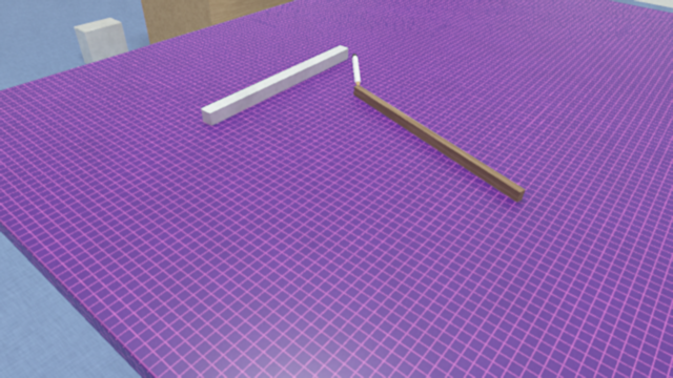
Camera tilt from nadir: 52°
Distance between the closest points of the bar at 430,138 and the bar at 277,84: 9 centimetres
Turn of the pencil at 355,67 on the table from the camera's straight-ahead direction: 2°
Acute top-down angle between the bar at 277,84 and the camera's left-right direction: 52°
